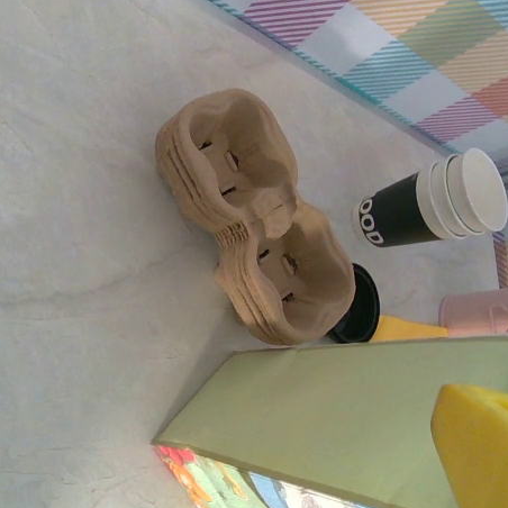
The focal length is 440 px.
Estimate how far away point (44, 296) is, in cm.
32.2
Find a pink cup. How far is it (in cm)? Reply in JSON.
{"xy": [502, 310], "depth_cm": 53.6}
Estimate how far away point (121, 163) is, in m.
0.38
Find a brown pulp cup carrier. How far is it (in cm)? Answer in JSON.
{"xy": [226, 159], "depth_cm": 39.6}
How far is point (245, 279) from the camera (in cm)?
33.7
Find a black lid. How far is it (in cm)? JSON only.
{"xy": [355, 327], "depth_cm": 47.6}
